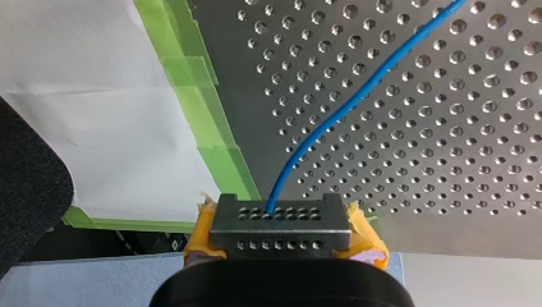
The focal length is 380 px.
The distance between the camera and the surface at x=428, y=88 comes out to 10.5 in.
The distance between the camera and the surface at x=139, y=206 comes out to 19.0 in.
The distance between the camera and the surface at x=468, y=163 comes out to 11.8 in.
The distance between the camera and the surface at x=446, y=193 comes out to 12.9 in.
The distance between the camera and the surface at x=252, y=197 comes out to 15.9 in.
